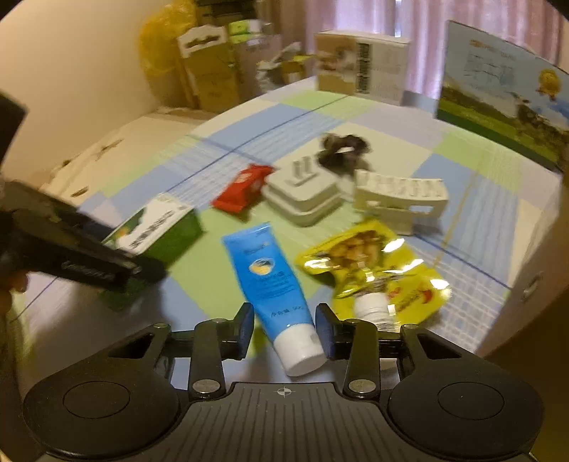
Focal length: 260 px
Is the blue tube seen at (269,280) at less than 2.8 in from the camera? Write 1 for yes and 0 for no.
0
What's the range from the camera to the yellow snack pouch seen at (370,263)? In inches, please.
~7.5 in
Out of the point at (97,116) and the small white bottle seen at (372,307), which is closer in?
the small white bottle seen at (372,307)
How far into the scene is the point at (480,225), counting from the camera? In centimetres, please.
~22.8 cm
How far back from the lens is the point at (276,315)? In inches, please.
~5.4 in
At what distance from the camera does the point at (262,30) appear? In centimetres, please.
~106.4 cm
